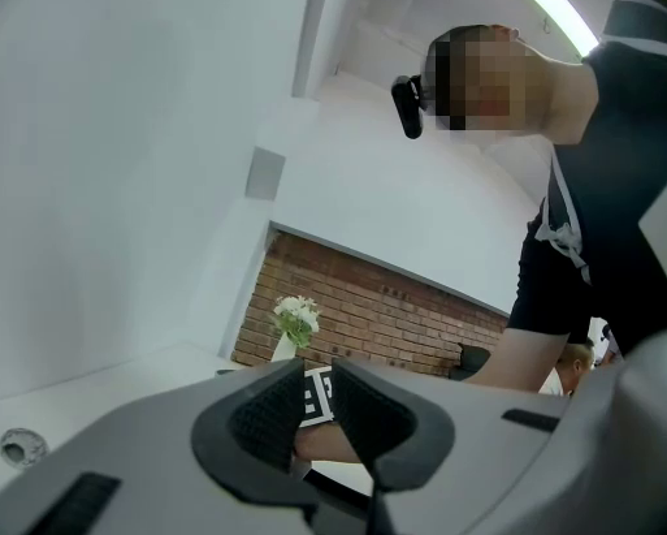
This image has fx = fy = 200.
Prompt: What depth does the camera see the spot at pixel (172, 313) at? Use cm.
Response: 48.7 cm

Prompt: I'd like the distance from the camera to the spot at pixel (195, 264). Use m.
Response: 0.573 m

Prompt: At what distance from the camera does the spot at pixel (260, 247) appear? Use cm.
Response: 87.2 cm

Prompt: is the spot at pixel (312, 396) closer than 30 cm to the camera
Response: Yep

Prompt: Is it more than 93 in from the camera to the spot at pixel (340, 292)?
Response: Nope

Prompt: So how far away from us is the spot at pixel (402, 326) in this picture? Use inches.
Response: 43.0 in

